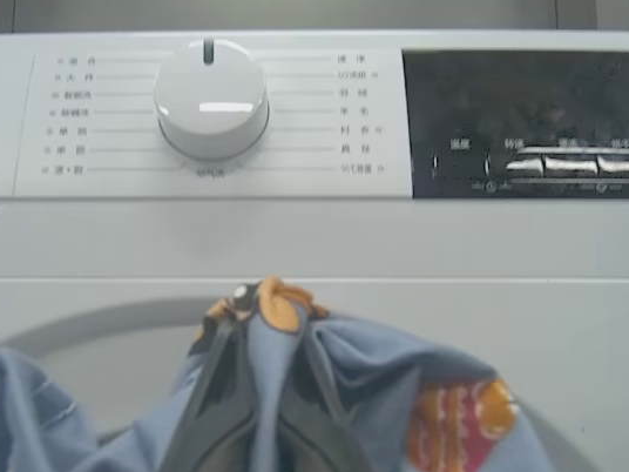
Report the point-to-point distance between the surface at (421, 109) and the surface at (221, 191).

0.108 meters

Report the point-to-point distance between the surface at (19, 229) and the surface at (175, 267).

0.077 meters

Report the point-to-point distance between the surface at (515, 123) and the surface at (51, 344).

0.252 meters

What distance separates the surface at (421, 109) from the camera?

0.294 meters

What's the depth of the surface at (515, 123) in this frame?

0.296 meters

